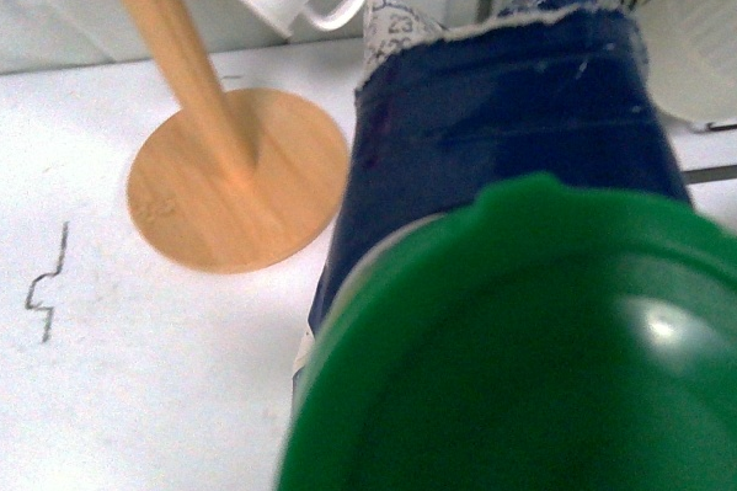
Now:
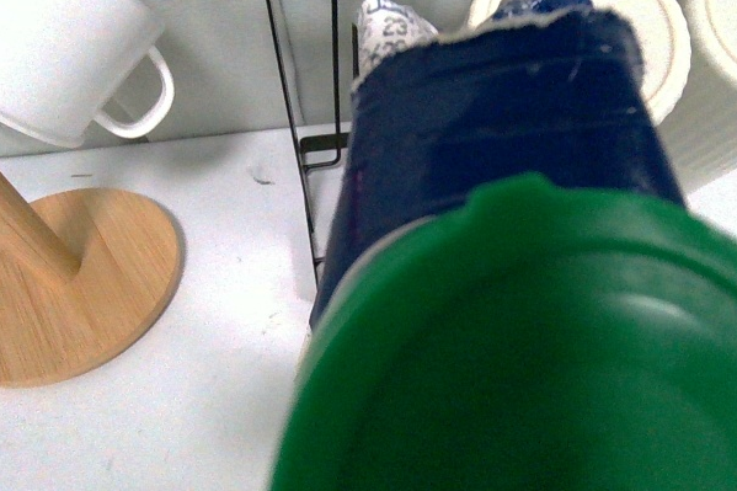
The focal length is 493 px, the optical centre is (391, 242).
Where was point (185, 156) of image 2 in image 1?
[330, 60]
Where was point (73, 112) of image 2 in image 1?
[302, 1]
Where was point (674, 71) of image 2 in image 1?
out of view
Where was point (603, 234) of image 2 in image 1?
moved
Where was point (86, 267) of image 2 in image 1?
[263, 165]
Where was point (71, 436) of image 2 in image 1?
[275, 317]
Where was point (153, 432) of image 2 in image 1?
hidden
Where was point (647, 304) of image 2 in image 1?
moved
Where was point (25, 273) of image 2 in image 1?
[208, 170]
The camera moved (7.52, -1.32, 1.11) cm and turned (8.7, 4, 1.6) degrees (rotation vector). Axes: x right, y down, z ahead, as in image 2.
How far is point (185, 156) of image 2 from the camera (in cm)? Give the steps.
In image 1: (330, 60)
Lens distortion: small
Without the rotation = (330, 60) rotated by (-8.7, -4, -1.6) degrees = (294, 142)
Parallax in x = 294 − 185 = 109 px
Pixels from centre = 294 − 391 = -97 px
Depth = (focal length × move right − pixels from centre × move ahead) ÷ parallax = (493 × 7.52 − (-97) × 1.11) ÷ 109 = (3707.36 − (-107.67)) ÷ 109 = 3815.03 ÷ 109 = 35.0 cm
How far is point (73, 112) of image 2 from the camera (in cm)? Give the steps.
In image 1: (302, 1)
Lens distortion: small
Without the rotation = (302, 1) rotated by (-8.7, -4, -1.6) degrees = (267, 88)
Parallax in x = 267 − 73 = 194 px
Pixels from centre = 267 − 391 = -124 px
Depth = (focal length × move right − pixels from centre × move ahead) ÷ parallax = (493 × 7.52 − (-124) × 1.11) ÷ 194 = (3707.36 − (-137.64)) ÷ 194 = 3845 ÷ 194 = 19.8 cm
